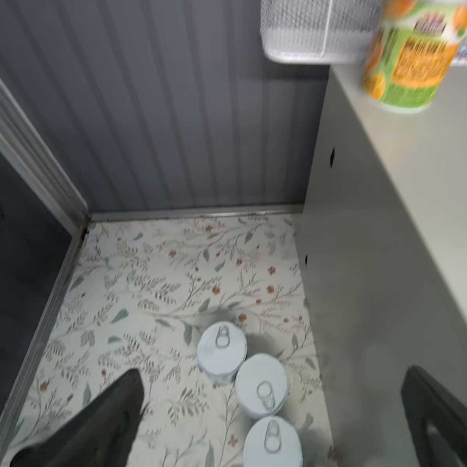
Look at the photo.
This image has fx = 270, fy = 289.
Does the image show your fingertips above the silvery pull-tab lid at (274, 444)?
yes
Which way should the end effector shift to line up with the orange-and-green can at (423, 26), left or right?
right
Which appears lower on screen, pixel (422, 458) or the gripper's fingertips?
pixel (422, 458)
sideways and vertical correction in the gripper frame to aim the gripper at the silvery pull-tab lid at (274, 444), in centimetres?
0.4 cm to the right and 28.8 cm down
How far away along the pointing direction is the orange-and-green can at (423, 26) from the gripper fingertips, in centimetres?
18.6 cm
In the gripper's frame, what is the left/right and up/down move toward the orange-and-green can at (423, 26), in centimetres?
12.0 cm to the right and 12.8 cm up
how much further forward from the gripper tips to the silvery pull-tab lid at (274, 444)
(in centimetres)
12.5 cm
